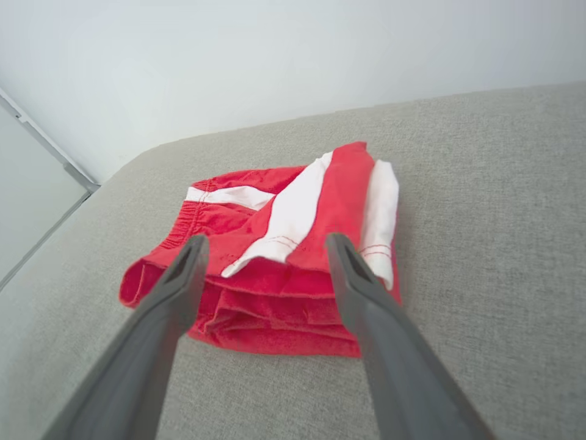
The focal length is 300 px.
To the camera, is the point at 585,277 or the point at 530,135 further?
the point at 530,135

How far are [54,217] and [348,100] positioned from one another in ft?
3.188

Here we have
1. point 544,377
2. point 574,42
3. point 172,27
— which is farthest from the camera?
point 172,27

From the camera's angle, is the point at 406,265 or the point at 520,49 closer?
the point at 406,265

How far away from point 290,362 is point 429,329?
0.070 meters

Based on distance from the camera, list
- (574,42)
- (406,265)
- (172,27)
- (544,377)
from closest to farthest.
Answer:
(544,377) → (406,265) → (574,42) → (172,27)

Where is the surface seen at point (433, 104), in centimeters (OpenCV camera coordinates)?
(12.8, -10.6, 28.8)

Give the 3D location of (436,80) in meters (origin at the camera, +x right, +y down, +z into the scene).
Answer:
(0.193, -0.187, 0.422)

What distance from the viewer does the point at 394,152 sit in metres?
0.252

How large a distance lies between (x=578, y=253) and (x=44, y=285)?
0.457m

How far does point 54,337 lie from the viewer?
0.247 metres

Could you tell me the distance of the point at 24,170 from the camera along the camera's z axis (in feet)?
2.690

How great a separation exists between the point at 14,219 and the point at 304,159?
38.90 inches

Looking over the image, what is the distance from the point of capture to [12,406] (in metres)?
0.210

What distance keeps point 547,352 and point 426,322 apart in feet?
0.151

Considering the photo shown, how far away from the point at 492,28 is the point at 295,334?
0.408 m

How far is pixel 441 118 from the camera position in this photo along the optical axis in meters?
0.266

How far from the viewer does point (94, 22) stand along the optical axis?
508 millimetres

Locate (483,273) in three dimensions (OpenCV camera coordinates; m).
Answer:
(0.097, 0.027, 0.164)

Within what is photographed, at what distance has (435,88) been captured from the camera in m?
0.430

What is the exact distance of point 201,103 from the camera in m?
0.588

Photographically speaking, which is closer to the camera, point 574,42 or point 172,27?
point 574,42

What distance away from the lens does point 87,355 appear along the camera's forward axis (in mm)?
220
